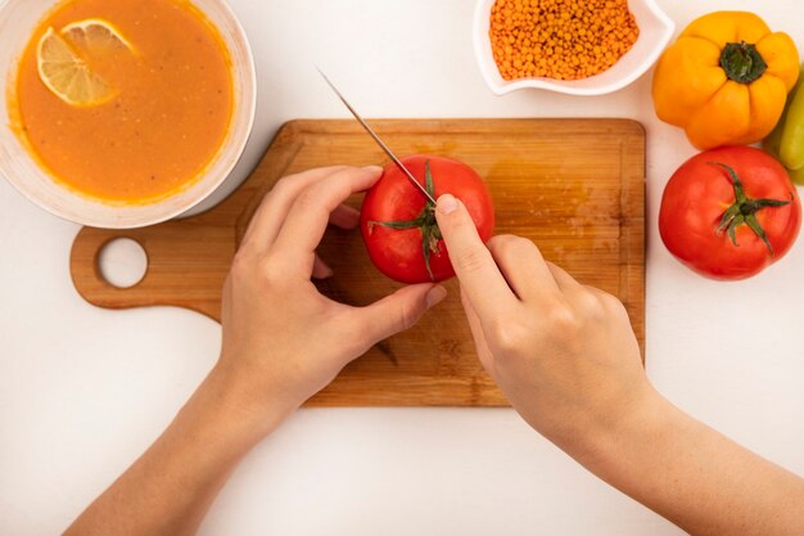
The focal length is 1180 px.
Find the distance between the wooden cutting board at 433,355 and the lemon slice at 69,73.
(A) 10.7 in
(B) 15.1 in

(A)

The spot at 19,382 is how far from the camera?
(A) 29.5 in
(B) 18.2 in

(A)

I'd like the distance from the camera to the wooden cutting board at 433,355.
(A) 15.2 in
(B) 28.6 in

(B)

which of the spot at 617,408 and the spot at 334,44 does the camera see from farther away
(A) the spot at 334,44
(B) the spot at 617,408

(A)

The spot at 19,382 is how far from the yellow bell pepper at 726,80?
(A) 9.8 in
(B) 18.6 in
(C) 67.2 in
(D) 35.3 in

(B)

